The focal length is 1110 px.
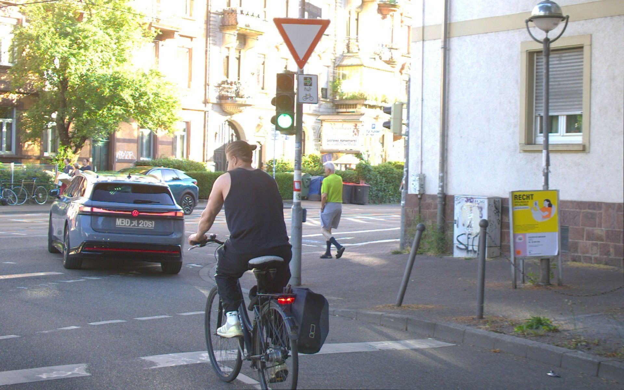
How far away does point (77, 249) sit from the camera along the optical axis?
54.8 ft

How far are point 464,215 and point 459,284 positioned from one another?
12.6ft

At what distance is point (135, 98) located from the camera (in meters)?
43.8

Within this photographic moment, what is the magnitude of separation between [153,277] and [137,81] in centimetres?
2671

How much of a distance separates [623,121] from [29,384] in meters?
11.3

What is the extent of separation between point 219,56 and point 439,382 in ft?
163

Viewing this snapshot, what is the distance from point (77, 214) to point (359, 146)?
43.3 meters

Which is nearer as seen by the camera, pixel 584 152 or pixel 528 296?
pixel 528 296

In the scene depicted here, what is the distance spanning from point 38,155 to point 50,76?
5271 millimetres

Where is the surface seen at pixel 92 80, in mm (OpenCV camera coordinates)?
(-8398, -4230, 42923)

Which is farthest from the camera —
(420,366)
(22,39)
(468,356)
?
(22,39)

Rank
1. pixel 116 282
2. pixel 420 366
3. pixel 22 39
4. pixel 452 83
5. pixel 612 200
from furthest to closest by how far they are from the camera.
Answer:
1. pixel 22 39
2. pixel 452 83
3. pixel 612 200
4. pixel 116 282
5. pixel 420 366

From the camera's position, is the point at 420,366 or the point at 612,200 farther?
the point at 612,200

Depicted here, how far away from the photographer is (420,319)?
38.5ft

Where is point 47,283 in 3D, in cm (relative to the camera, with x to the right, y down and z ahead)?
(-356, 125, 1510)

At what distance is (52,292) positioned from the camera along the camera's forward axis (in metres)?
14.2

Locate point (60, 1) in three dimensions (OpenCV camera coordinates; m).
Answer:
(-10.06, -7.59, 44.95)

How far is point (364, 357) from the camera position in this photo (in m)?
9.63

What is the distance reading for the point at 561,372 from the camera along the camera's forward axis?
949cm

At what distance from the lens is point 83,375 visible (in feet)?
27.3

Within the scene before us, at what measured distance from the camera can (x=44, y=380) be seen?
26.8 feet

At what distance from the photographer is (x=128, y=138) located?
51.9 m
